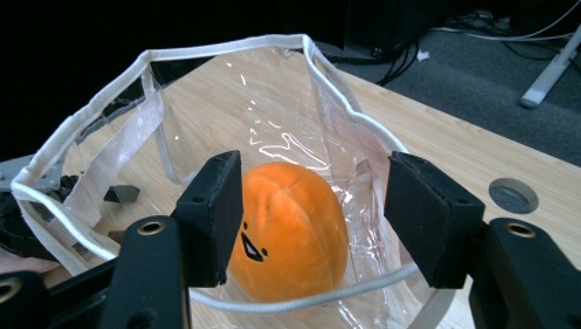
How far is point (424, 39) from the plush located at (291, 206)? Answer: Best guess: 1779 mm.
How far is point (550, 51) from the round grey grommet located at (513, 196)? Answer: Best guess: 1643 mm.
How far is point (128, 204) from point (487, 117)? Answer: Best guess: 1379 mm.
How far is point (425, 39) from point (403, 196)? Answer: Best guess: 1854 mm.
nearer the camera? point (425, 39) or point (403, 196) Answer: Point (403, 196), I think.
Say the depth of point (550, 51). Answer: About 1472 mm from the camera.
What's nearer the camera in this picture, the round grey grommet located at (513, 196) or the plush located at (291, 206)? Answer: It looks like the plush is nearer.
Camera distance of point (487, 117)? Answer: That's 1253 mm.
